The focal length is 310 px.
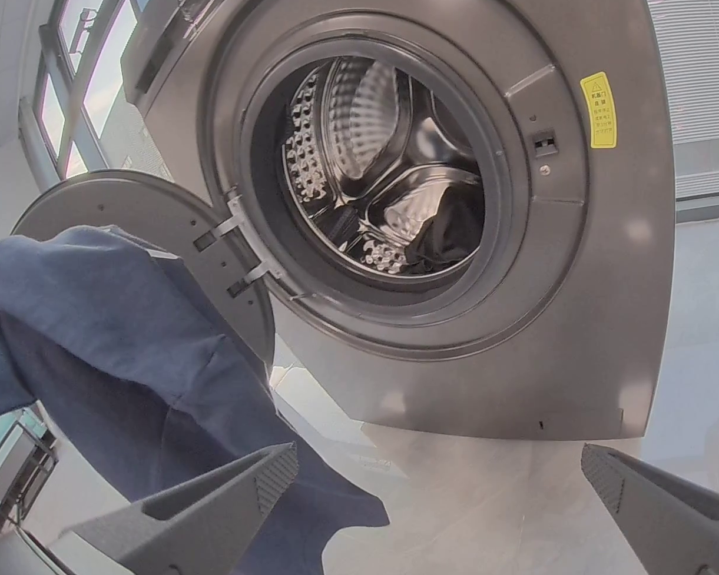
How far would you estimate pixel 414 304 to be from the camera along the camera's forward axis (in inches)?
14.83

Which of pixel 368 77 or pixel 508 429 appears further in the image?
pixel 368 77

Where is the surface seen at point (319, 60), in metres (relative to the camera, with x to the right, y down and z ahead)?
(-0.045, -0.203, 0.242)

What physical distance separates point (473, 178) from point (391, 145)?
0.552 feet

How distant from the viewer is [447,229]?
0.43 m

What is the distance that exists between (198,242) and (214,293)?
2.83 inches

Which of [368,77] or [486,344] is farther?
[368,77]

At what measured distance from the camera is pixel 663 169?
0.14m

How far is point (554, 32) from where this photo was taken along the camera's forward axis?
140 mm

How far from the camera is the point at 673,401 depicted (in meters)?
0.32

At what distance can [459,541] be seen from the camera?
0.36 metres

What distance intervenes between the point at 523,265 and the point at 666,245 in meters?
0.13

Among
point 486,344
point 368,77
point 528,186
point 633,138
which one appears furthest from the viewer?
point 368,77

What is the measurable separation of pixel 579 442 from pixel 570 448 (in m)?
0.02

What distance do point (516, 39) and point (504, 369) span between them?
35.1 centimetres

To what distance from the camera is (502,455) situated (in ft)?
1.46

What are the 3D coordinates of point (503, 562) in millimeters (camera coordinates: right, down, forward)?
(179, 396, 304)

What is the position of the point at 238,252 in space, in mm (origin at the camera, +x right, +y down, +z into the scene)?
(-169, -49, 424)

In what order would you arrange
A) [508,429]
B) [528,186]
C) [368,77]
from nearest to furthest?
[528,186] → [508,429] → [368,77]

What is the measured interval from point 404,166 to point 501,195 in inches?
14.32

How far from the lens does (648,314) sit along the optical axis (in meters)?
0.21

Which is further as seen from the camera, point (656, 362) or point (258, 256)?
point (258, 256)

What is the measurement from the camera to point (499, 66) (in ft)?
0.59
